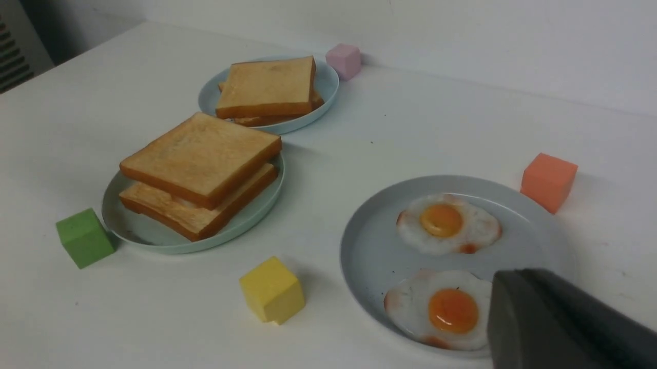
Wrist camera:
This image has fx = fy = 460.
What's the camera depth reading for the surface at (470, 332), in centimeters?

34.2 cm

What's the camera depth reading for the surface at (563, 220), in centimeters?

42.1 cm

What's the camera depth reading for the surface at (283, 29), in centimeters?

72.7 cm

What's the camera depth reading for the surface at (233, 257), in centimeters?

42.8 cm

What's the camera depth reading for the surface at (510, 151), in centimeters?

49.9 cm

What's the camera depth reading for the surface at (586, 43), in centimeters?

51.0 cm

